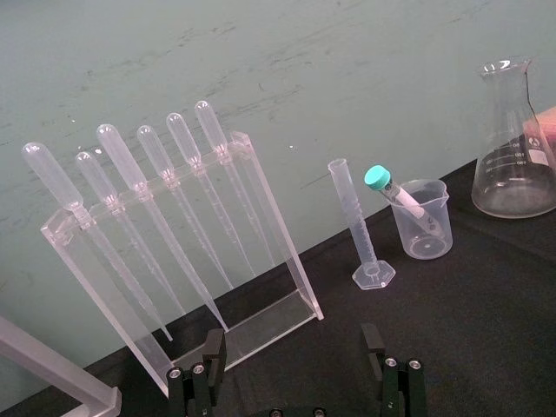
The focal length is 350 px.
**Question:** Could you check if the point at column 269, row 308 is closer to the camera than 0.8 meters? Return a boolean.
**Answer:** true

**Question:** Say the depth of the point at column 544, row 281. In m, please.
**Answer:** ~0.255 meters

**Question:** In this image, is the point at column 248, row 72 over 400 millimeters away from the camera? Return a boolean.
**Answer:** true

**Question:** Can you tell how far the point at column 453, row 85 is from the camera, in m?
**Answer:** ~0.691 meters

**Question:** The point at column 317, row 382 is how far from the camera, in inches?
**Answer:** ~10.2 inches

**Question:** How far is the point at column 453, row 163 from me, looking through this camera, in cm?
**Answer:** ~75.5 centimeters

